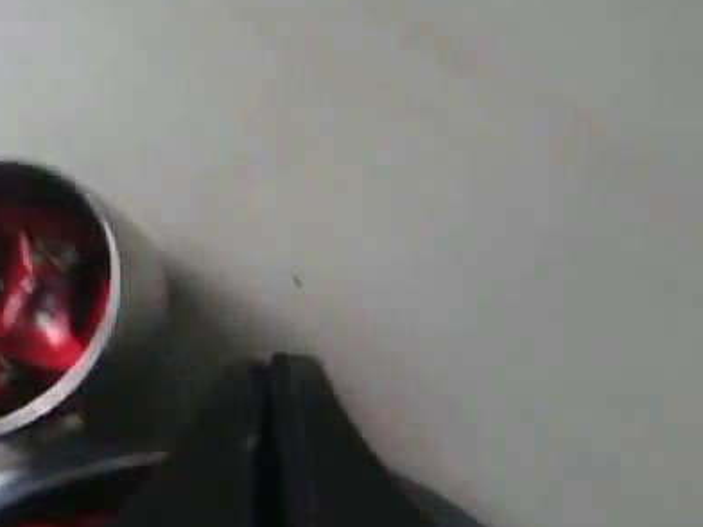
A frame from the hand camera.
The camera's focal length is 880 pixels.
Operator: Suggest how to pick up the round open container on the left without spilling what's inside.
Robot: Grip its rim and keep it upright.
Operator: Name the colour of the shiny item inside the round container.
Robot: Bright red
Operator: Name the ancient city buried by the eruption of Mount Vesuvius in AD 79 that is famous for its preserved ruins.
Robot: Pompeii
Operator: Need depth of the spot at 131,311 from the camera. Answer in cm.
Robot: approximately 20.2 centimetres
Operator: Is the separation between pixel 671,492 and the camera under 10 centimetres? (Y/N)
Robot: N
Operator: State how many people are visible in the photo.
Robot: There are no people visible.
